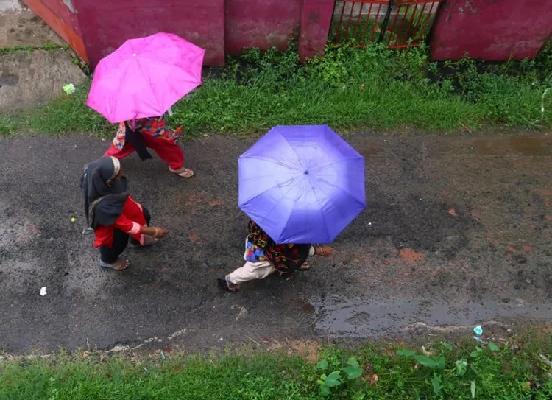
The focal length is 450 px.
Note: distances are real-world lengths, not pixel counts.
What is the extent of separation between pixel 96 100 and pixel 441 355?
3.60 metres

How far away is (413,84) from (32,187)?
4.67 metres

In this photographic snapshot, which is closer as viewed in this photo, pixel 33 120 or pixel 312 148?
pixel 312 148

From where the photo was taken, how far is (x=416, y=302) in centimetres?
419

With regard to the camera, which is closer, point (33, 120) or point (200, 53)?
point (200, 53)

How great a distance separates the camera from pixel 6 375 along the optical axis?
3.59 metres

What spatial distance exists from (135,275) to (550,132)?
5.08 metres

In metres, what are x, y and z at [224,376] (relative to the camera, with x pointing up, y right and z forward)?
(-1.43, -0.42, 3.67)

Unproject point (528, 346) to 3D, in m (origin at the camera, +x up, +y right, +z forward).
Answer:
(-1.28, 2.21, 3.96)

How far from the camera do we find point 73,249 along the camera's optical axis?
170 inches

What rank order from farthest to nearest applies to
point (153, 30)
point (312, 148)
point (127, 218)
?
point (153, 30)
point (127, 218)
point (312, 148)

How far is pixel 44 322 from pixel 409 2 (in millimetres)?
5236

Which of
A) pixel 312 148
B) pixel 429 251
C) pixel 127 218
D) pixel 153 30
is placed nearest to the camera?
pixel 312 148

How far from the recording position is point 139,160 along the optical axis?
16.4ft

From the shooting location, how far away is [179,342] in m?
3.87

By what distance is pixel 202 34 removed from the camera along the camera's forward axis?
17.9 ft

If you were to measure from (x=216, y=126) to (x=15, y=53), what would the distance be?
2890 mm

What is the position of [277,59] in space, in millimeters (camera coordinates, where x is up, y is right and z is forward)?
(1830, 14, 5895)

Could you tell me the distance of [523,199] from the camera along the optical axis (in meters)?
4.91

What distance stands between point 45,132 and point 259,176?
10.9ft

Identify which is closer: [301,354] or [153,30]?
[301,354]

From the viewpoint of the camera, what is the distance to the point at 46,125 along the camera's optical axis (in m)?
5.16

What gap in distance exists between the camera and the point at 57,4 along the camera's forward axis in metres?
5.44
